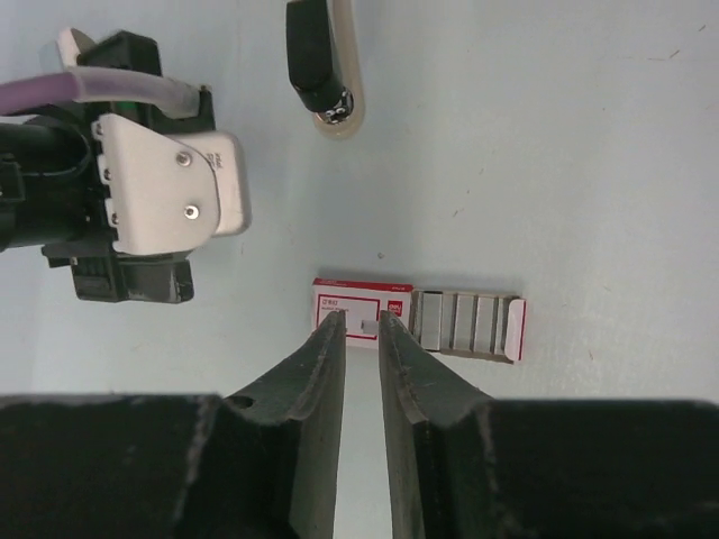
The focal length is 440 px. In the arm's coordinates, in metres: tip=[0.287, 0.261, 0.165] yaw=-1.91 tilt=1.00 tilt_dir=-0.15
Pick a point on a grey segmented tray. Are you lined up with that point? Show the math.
Grey segmented tray: pixel (417, 319)
Going straight down, the gripper lands at: (424, 316)
Error right in the image ~ -0.005 m
Error up in the image ~ -0.002 m
Image right, in the arm's axes = (cos(yaw), sin(yaw)) = (cos(-1.91), sin(-1.91)) = (-0.333, -0.943)
Image up, in the arm's axes = (-sin(yaw), cos(yaw)) = (0.943, -0.333)
Move = error right * image right + error up * image up = -0.005 * (-0.333, -0.943) + (-0.002) * (0.943, -0.333) = (0.000, 0.005) m
Goal = tip + move = (0.287, 0.261) + (0.000, 0.005) = (0.287, 0.266) m
Distance to move = sqrt(0.000**2 + 0.005**2) = 0.005 m
Lined up (within 0.02 m)? 0.005 < 0.02, so yes
